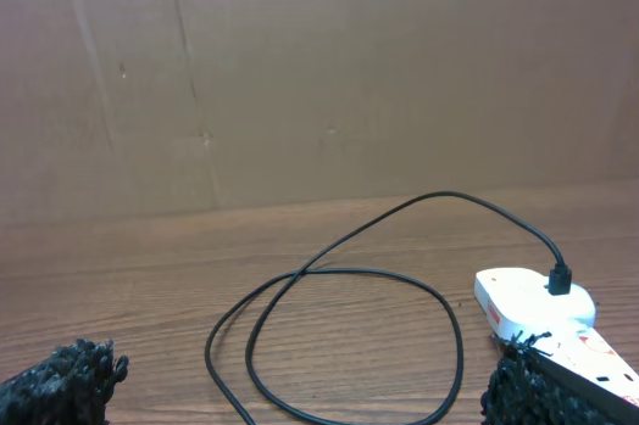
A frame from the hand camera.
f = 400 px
Prompt: Still short of the socket near (527,306) after the jaws advance 30cm straight ahead?
Response: No

Prompt: What side-to-side motion aligns the claw with the socket near (527,306)? A rough figure will do. Answer in a sentence.
Response: The lateral move that lines the hand up with the socket near (527,306) is 16cm to the right.

